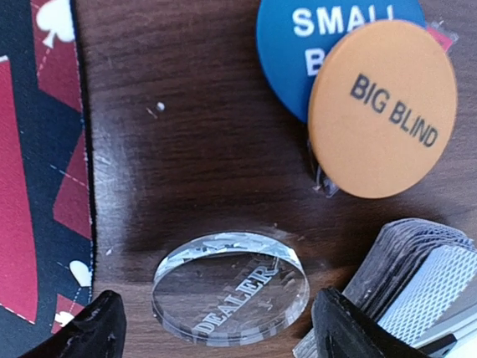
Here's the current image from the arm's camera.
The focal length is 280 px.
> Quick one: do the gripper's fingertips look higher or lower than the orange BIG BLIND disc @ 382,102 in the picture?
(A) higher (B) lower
(B)
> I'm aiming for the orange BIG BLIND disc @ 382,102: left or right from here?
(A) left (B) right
(B)
